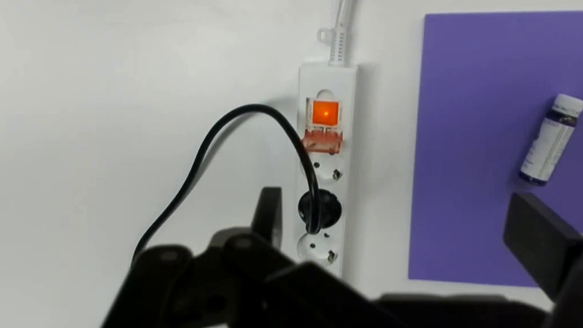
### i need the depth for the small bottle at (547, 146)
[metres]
0.355

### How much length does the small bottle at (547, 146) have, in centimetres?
7.8

